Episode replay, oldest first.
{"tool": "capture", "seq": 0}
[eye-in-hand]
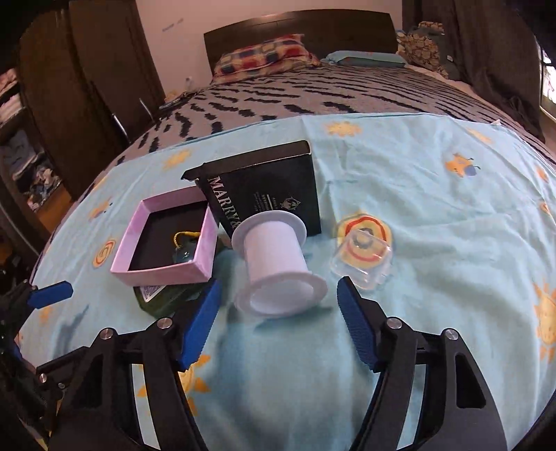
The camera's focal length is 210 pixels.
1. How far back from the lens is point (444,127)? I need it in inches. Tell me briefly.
Roughly 10.2 in.
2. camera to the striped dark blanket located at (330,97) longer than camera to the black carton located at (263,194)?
Yes.
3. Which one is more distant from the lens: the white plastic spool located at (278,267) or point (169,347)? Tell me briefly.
the white plastic spool located at (278,267)
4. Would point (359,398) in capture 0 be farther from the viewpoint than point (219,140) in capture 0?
No.
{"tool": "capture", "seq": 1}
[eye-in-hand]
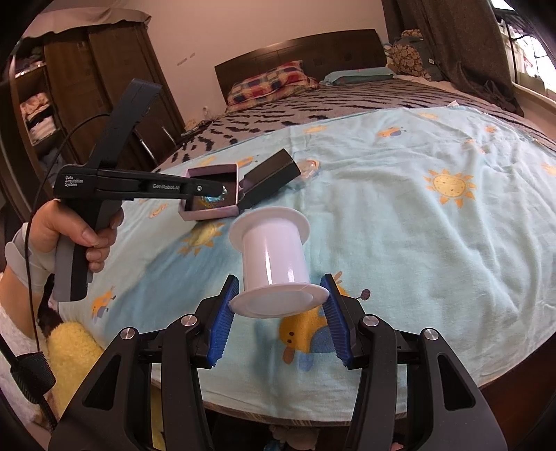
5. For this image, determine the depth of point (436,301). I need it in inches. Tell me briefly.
Estimated at 3.9 in.
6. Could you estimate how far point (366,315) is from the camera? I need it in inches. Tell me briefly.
I'd say 3.1 in.
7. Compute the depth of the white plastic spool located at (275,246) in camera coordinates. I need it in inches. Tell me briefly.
Somewhere near 4.0 in.
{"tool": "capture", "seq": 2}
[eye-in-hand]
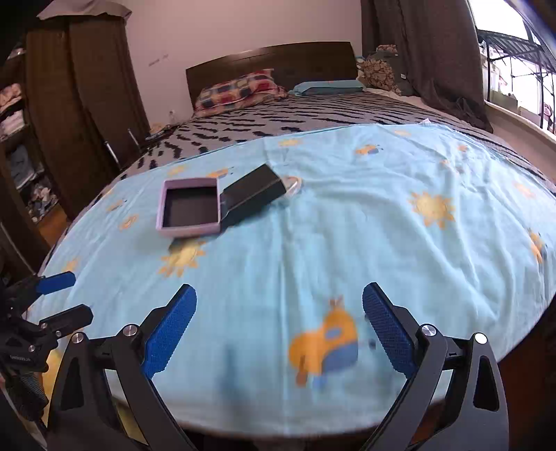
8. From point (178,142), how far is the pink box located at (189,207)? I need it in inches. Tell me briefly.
Close to 31.7 in.
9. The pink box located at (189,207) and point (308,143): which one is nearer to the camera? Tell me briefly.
Should be the pink box located at (189,207).
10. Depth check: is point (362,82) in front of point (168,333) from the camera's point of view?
No.
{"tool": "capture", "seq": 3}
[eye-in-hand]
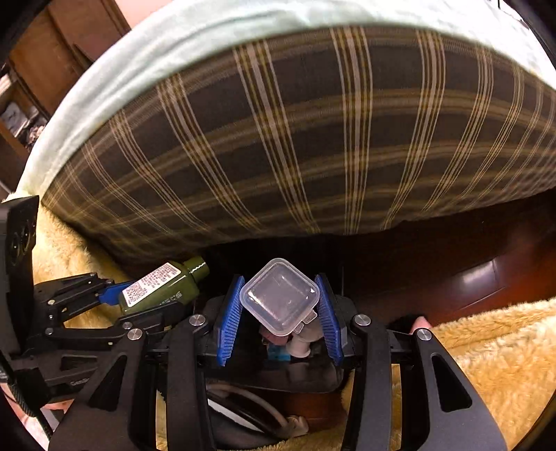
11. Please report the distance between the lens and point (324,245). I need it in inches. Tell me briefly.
Somewhere near 10.5 in.
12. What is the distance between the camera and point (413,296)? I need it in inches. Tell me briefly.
The depth is 13.1 in.
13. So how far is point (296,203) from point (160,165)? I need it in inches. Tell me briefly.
Somewhere around 3.5 in.
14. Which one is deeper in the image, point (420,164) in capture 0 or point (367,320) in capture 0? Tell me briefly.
Point (420,164) in capture 0 lies farther out.
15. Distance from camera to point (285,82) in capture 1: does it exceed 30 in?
Yes.
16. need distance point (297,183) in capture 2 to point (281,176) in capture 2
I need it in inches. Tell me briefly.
My estimate is 1.5 in.
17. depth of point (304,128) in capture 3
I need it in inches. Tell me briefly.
Roughly 3.6 in from the viewpoint.
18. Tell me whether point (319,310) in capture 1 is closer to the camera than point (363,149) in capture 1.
Yes.
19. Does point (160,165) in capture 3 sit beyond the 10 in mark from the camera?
No.
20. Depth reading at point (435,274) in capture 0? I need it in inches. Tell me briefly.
Approximately 4.4 in.
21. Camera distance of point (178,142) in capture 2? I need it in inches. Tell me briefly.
Maybe 34.3 in.
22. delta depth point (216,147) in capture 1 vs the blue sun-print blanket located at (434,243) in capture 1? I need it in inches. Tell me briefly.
21.5 in farther.
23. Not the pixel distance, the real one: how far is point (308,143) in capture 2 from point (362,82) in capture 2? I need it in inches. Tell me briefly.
63.2 in or so.
